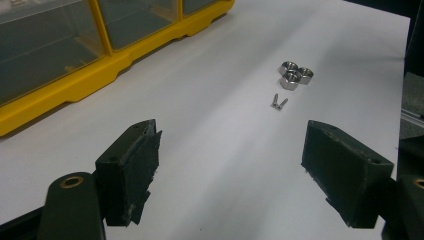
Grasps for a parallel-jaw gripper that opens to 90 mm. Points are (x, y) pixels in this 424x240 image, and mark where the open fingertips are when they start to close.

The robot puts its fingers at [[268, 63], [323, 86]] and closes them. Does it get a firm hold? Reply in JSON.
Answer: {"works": true}

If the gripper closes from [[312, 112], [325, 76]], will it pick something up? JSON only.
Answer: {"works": false, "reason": "misses"}

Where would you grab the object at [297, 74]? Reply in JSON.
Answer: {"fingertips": [[274, 60], [309, 94]]}

